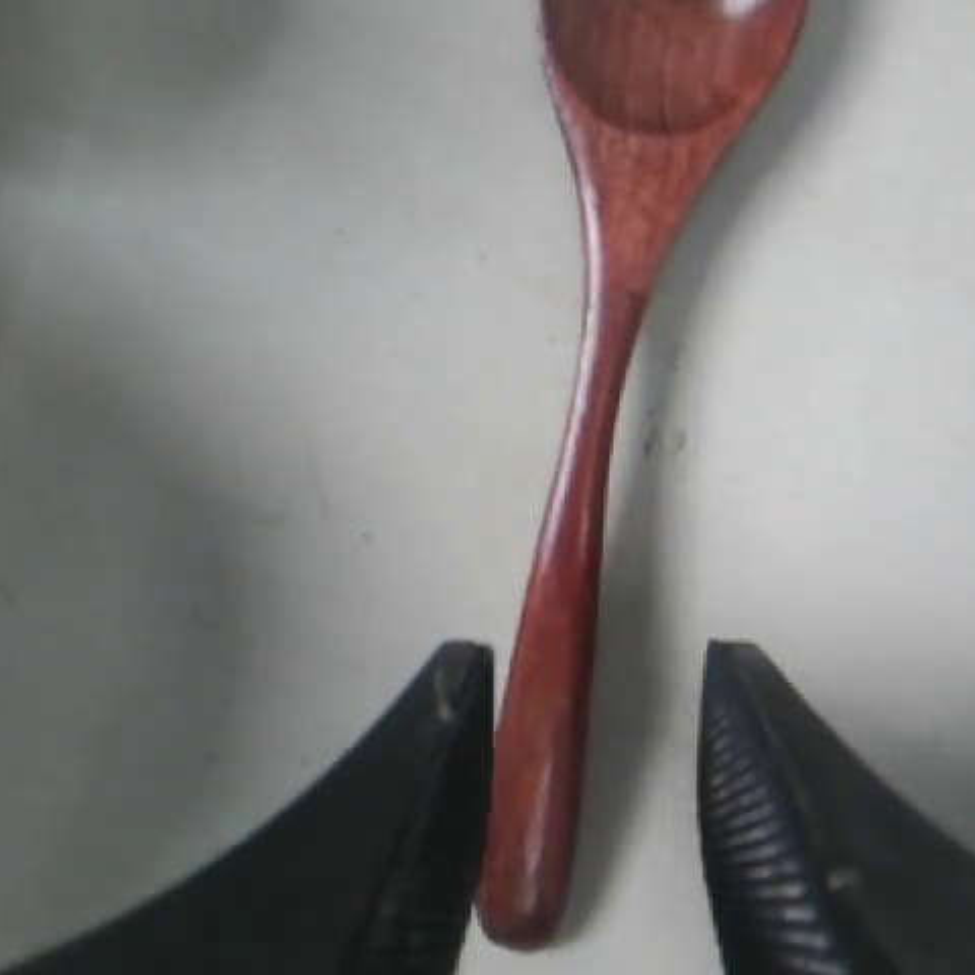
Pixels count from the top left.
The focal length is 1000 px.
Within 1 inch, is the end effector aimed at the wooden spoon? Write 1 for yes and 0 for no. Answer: 0
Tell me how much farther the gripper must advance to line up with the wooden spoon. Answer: 2 inches
